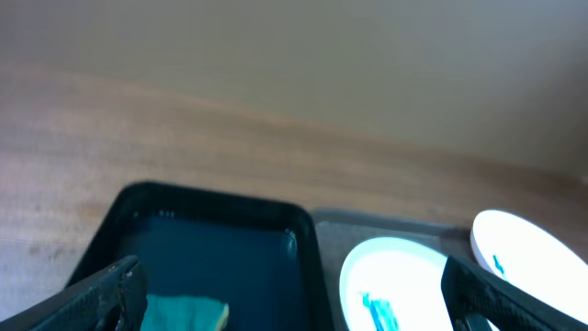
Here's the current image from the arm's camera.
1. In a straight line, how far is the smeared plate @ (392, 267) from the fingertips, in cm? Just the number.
28.3
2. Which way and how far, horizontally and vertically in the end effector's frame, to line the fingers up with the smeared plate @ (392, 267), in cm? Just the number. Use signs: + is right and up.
[11.3, -18.2]
